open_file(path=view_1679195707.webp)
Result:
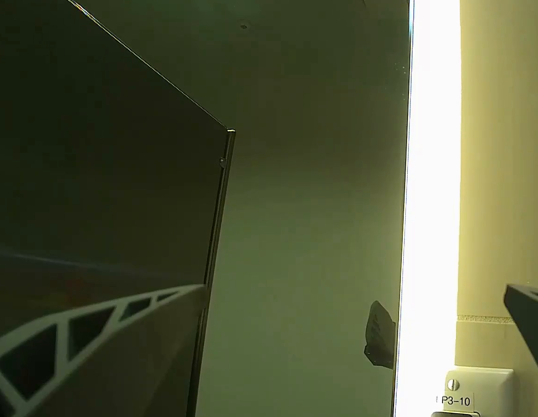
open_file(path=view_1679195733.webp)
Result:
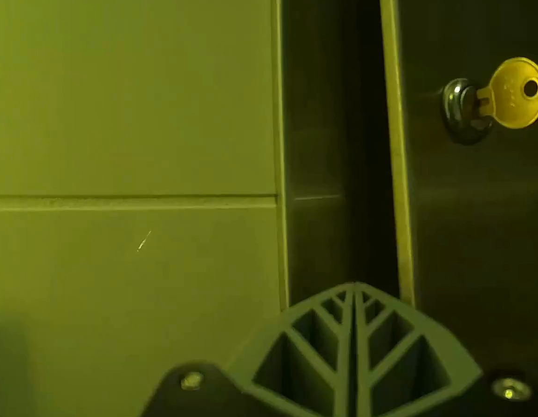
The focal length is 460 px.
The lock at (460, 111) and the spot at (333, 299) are 72 mm apart.
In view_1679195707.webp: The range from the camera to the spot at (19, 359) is 76 mm.
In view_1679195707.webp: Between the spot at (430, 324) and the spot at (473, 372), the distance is 39 mm.
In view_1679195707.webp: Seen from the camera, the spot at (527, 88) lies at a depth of 289 mm.
